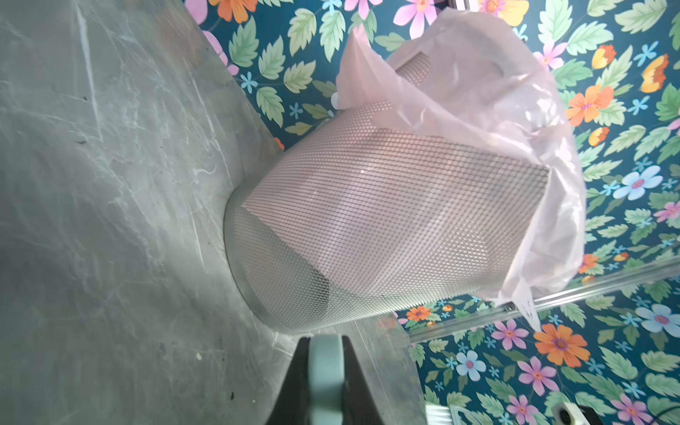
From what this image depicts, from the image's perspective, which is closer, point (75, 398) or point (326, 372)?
point (326, 372)

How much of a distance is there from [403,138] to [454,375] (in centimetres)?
92.7

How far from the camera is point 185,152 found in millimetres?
262

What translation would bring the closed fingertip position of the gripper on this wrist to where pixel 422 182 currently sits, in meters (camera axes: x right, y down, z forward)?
(0.069, -0.073, 0.075)

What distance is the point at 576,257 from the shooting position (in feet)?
0.52

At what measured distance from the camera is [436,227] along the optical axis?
16.9 centimetres

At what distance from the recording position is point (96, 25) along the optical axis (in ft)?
0.74

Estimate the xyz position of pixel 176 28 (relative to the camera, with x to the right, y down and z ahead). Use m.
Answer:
(-0.213, -0.249, 0.337)

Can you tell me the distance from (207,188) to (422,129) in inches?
9.08

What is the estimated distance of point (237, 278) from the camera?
255 mm

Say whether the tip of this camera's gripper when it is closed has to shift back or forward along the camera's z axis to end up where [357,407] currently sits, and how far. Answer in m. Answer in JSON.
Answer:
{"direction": "back", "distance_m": 0.033}

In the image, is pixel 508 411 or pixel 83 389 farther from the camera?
pixel 508 411

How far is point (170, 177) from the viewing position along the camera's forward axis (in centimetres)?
23.2

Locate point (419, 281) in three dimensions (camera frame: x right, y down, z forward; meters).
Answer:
(0.079, 0.052, 0.200)

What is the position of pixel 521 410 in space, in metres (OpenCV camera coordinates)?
(0.560, 0.519, 0.675)

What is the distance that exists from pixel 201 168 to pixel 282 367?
9.14 inches

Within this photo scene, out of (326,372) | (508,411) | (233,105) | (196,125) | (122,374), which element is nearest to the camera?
(326,372)

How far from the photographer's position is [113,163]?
7.46 inches

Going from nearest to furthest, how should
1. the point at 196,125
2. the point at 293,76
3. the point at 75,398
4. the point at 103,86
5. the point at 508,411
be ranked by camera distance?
the point at 75,398 < the point at 103,86 < the point at 196,125 < the point at 293,76 < the point at 508,411

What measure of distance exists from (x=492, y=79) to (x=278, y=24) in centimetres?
40.7

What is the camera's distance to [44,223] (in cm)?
14.1

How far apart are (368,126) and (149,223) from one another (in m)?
0.20

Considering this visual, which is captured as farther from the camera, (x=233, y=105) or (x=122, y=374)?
(x=233, y=105)

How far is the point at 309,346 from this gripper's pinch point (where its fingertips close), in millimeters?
12

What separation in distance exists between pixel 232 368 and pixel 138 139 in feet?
0.70

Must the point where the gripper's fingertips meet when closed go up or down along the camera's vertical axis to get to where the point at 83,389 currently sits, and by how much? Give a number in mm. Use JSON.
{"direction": "down", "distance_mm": 38}

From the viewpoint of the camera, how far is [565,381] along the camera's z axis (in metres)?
0.67
